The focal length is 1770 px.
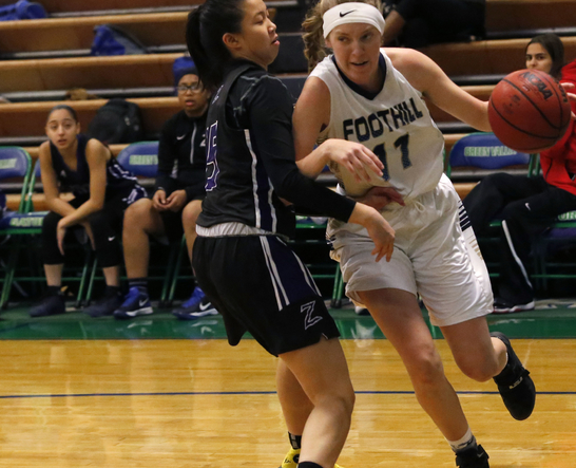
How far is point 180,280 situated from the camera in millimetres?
13733

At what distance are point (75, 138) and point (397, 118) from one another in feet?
25.2

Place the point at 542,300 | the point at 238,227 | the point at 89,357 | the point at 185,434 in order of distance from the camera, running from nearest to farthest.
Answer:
the point at 238,227 < the point at 185,434 < the point at 89,357 < the point at 542,300

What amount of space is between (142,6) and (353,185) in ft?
41.5

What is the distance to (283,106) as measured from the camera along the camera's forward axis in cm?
472

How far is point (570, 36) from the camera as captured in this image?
48.1 ft

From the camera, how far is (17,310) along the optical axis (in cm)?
1342

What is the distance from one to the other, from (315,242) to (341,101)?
6.76m

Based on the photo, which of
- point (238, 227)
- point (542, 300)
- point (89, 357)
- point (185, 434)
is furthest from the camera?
point (542, 300)

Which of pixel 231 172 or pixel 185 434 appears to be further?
pixel 185 434

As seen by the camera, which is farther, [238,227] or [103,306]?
[103,306]

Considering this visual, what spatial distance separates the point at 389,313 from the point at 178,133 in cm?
747

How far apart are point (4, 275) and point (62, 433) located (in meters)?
8.03

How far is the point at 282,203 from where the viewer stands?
4.98 meters

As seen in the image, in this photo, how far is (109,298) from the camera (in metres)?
12.5

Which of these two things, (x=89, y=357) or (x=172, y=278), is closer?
(x=89, y=357)

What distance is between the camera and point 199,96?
12.4 m

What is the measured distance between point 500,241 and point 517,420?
439cm

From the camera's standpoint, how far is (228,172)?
4.92 m

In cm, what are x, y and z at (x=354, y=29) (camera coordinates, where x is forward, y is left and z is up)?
(497, -19, 58)

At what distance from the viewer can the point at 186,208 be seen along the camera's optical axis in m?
12.0

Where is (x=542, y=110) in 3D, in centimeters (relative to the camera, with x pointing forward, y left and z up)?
(529, -76, 37)

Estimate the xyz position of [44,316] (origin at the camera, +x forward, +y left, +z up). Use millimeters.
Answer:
(12714, 1750, -592)
